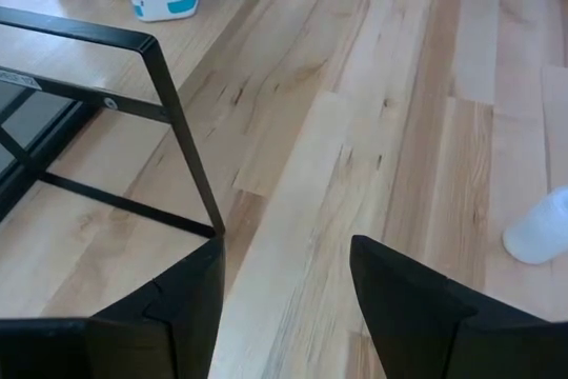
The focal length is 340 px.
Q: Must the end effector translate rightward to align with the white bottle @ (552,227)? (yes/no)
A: yes
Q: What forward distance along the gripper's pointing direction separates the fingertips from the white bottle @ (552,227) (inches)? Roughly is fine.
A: 4 in
